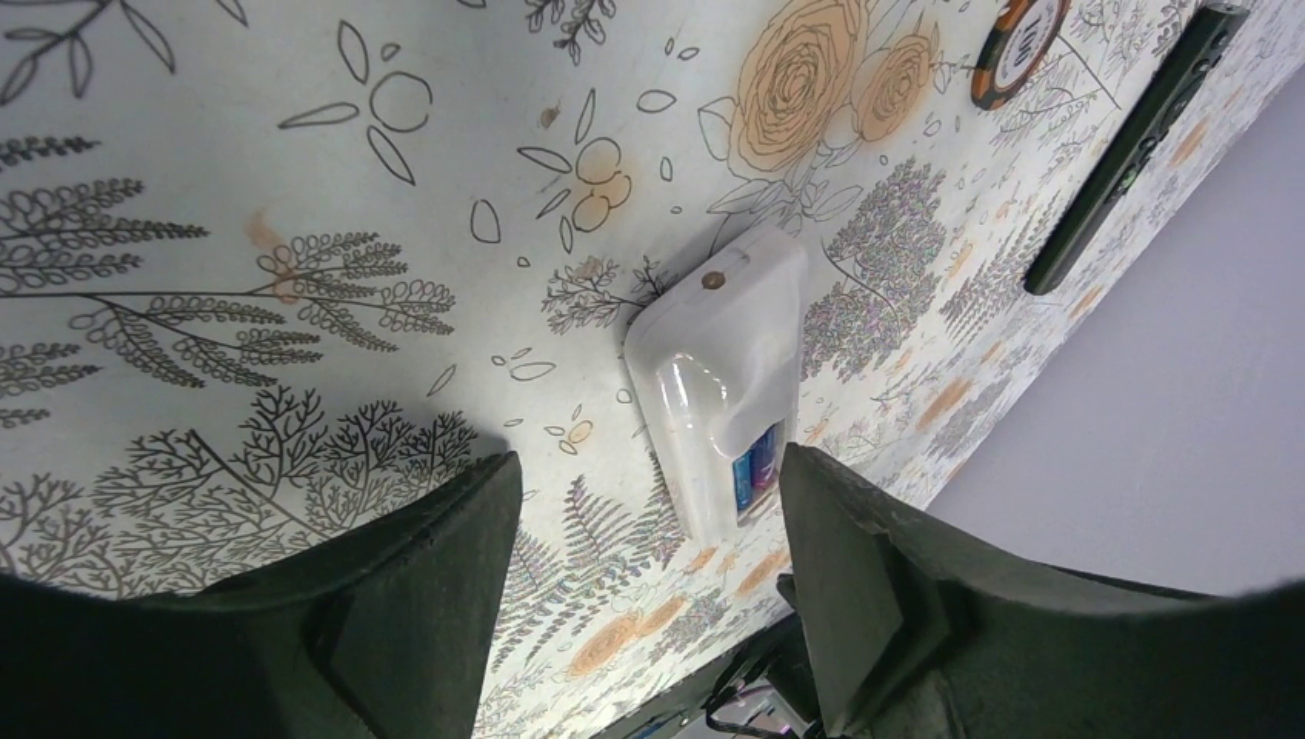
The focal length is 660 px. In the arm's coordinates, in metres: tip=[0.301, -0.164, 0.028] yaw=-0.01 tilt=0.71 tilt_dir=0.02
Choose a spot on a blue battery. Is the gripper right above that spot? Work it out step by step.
Blue battery: pixel (745, 461)
Going straight down, the gripper lands at: (591, 405)
Gap right in the image ≈ 0.035 m
Gap up in the image ≈ -0.033 m
Image right, in the arm's axes = (cos(yaw), sin(yaw)) = (cos(-0.01), sin(-0.01)) = (1.000, -0.010)
Image up, in the arm's axes = (-sin(yaw), cos(yaw)) = (0.010, 1.000)
Move = gap right × image right + gap up × image up = 0.035 × (1.000, -0.010) + (-0.033) × (0.010, 1.000) = (0.035, -0.033) m
New position = tip + move = (0.301, -0.164) + (0.035, -0.033) = (0.336, -0.197) m
Distance to move = √(0.035² + (-0.033)²) = 0.048 m
Lined up (within 0.02 m)? 0.048 ≥ 0.02, so no
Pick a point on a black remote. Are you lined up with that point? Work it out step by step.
Black remote: pixel (1193, 57)
Going straight down, the gripper lands at: (591, 405)
Gap right in the image ≈ 0.332 m
Gap up in the image ≈ -0.005 m (as if seen from straight overhead; perspective puts the point's pixel above the landing spot)
Image right, in the arm's axes = (cos(yaw), sin(yaw)) = (cos(-0.01), sin(-0.01)) = (1.000, -0.010)
Image up, in the arm's axes = (-sin(yaw), cos(yaw)) = (0.010, 1.000)
Move = gap right × image right + gap up × image up = 0.332 × (1.000, -0.010) + (-0.005) × (0.010, 1.000) = (0.332, -0.008) m
New position = tip + move = (0.301, -0.164) + (0.332, -0.008) = (0.633, -0.172) m
Distance to move = √(0.332² + (-0.008)²) = 0.332 m
Lined up (within 0.02 m)? 0.332 ≥ 0.02, so no
